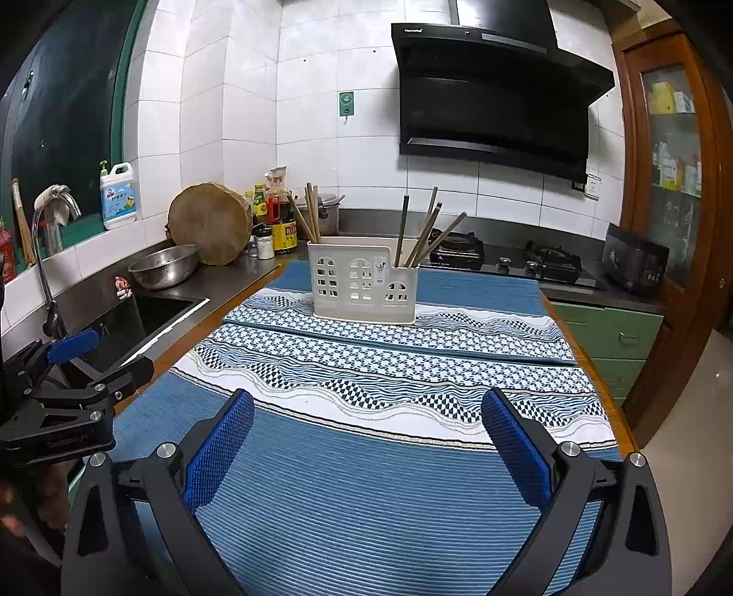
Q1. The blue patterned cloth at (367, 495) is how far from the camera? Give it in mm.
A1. 229 millimetres

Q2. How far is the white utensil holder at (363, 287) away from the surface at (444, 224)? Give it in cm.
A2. 89.2 centimetres

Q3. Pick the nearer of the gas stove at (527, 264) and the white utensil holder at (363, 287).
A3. The white utensil holder

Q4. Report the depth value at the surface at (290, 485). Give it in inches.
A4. 9.3 inches

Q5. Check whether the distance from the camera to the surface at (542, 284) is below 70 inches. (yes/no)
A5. Yes

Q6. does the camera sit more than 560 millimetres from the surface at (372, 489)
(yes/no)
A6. No

